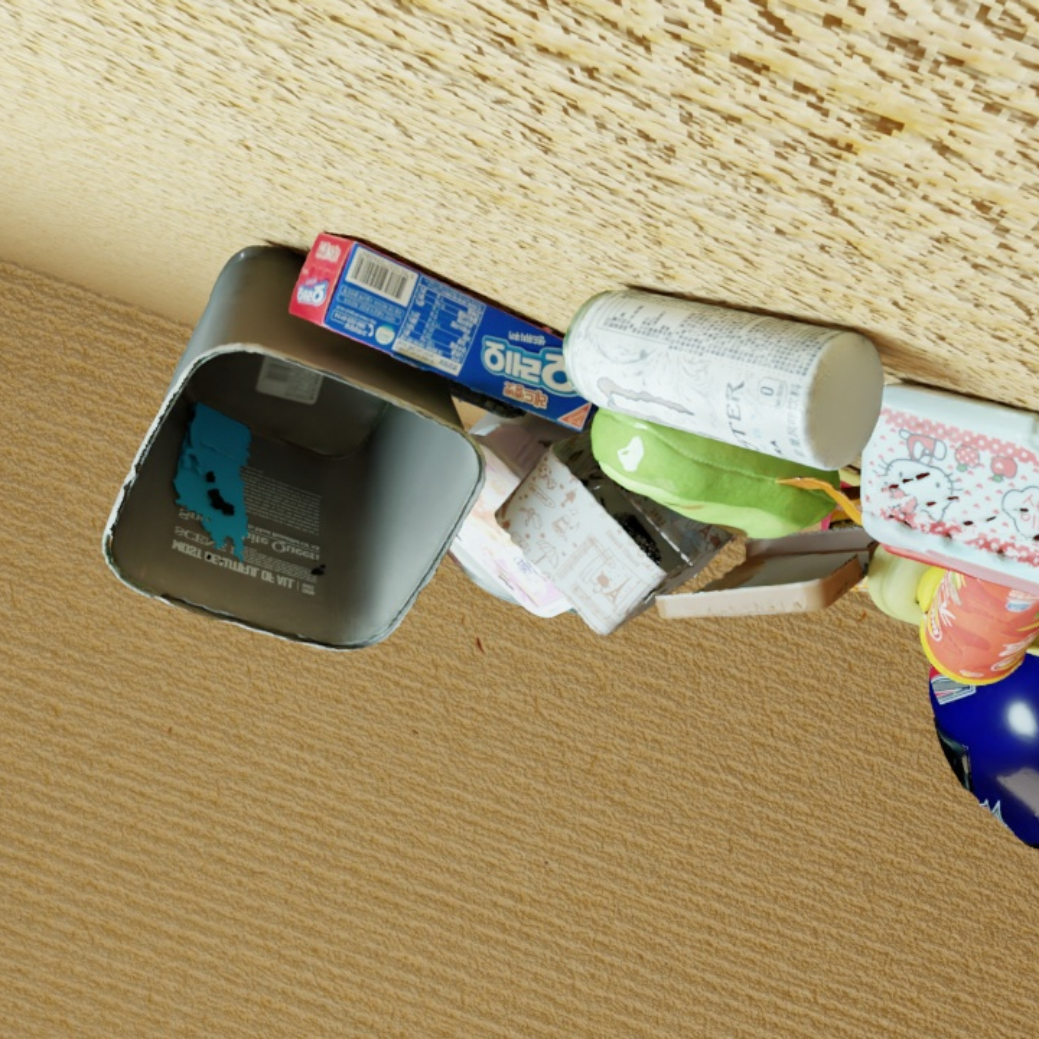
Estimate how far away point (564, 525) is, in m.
1.165
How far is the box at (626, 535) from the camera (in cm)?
99.4
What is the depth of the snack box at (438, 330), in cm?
85.6
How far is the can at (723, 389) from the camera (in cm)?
58.9
